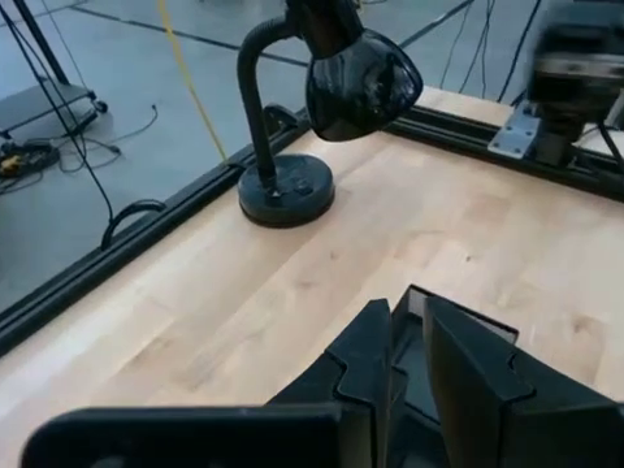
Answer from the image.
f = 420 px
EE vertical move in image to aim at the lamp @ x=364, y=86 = Up
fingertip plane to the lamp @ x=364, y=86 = 341 millimetres
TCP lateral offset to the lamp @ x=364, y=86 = Left by 10 millimetres
